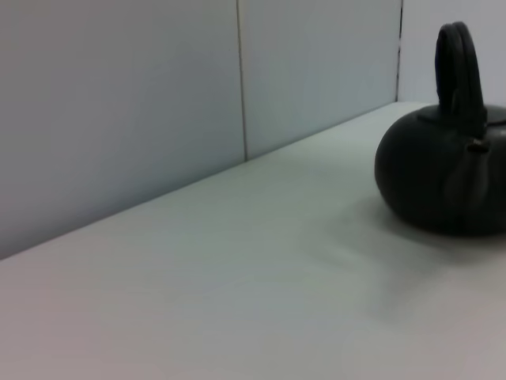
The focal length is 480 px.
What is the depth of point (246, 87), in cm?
56.6
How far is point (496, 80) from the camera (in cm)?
75.8
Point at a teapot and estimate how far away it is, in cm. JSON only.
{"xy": [439, 165], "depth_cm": 34.0}
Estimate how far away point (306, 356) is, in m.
0.26
